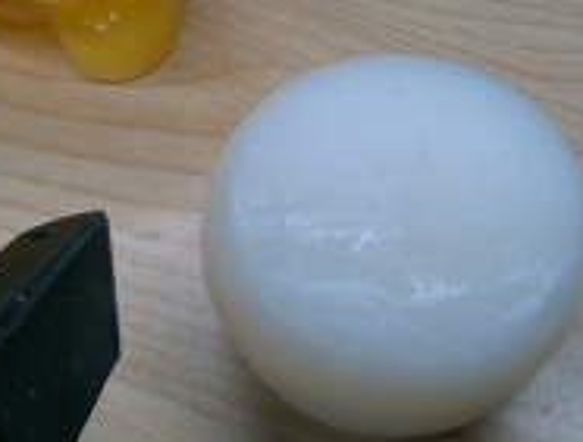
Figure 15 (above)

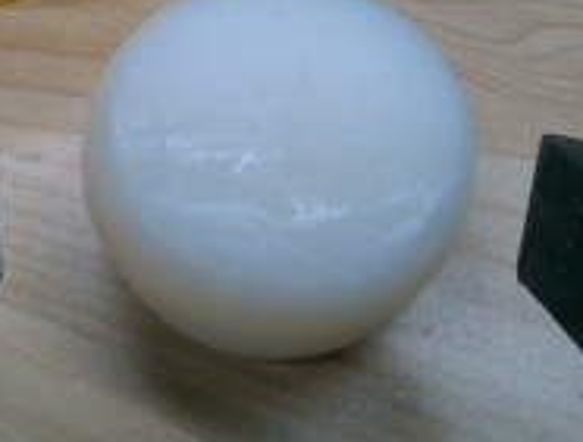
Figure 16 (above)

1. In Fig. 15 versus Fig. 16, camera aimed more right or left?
left
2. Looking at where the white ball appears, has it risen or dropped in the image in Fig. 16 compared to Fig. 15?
risen
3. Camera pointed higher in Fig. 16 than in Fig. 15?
no
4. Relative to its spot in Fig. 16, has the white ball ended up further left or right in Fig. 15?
right
